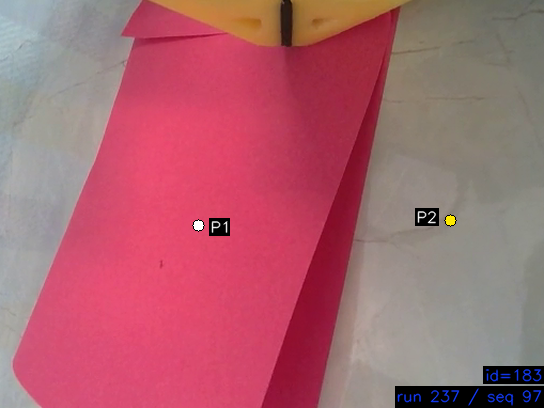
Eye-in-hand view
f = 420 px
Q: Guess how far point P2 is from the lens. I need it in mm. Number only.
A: 62
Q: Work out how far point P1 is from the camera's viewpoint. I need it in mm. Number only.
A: 96
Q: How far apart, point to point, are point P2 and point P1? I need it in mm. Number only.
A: 55
